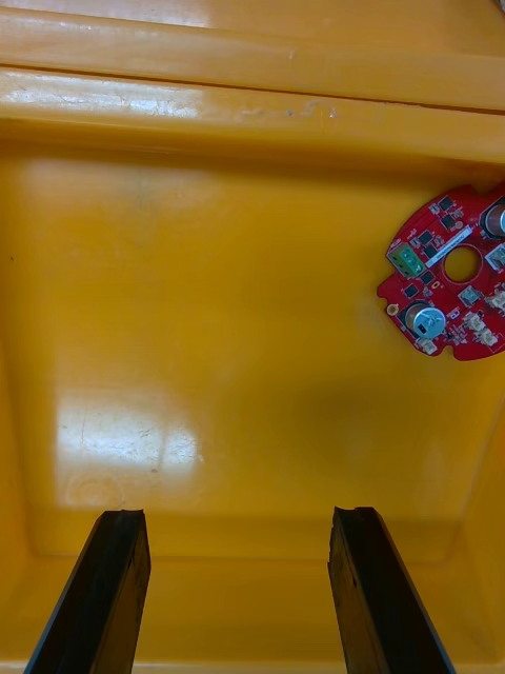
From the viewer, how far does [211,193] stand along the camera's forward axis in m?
0.207

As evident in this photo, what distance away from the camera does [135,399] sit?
0.809 feet

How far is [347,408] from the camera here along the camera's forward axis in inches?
9.96

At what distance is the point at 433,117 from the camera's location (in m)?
0.138

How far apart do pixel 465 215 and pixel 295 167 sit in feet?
0.298

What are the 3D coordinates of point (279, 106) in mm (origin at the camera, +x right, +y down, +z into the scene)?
(12, -72, 135)

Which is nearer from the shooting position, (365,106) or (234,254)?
(365,106)

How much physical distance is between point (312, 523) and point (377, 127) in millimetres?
251

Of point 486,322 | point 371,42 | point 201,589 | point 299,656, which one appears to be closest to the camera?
point 371,42

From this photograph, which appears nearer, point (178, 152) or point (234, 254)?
point (178, 152)

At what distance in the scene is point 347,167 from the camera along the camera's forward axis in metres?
0.200

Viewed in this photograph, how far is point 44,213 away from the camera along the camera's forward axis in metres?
0.207

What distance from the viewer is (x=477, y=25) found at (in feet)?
0.606

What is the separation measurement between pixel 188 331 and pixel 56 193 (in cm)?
9.7

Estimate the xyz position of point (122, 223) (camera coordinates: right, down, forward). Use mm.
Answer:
(-61, -52, 210)

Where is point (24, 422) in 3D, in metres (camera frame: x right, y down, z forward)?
(-0.133, 0.059, 0.251)

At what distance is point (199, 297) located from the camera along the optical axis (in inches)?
8.87

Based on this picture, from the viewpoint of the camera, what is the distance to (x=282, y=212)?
0.211 m

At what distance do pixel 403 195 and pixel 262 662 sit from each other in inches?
11.00

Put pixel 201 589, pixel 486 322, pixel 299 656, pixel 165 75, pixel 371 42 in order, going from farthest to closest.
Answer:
1. pixel 201 589
2. pixel 299 656
3. pixel 486 322
4. pixel 371 42
5. pixel 165 75

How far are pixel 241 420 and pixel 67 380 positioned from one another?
10.6 centimetres

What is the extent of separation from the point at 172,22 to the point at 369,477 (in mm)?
277

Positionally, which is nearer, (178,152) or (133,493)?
(178,152)
